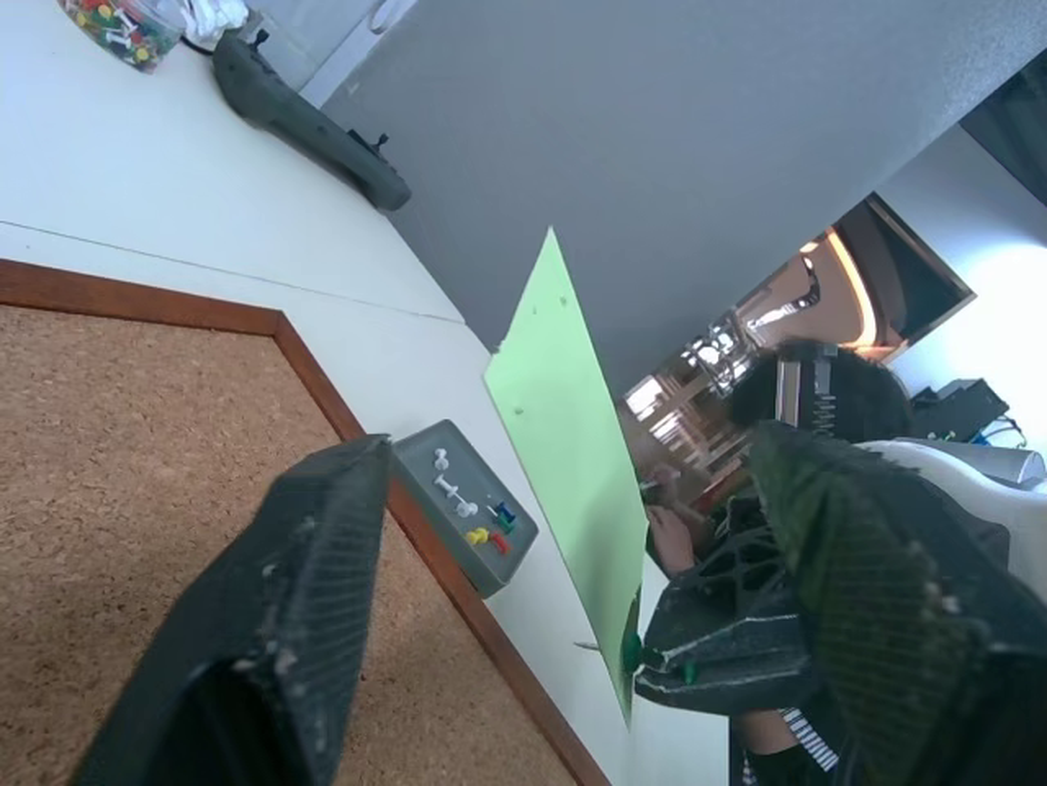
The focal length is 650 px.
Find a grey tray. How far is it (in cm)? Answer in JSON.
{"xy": [488, 569], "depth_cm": 32.4}
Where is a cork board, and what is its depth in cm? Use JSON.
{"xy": [148, 434], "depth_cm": 19.6}
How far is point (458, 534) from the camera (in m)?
0.32
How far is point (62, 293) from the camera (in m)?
0.21
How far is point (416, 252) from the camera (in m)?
0.89
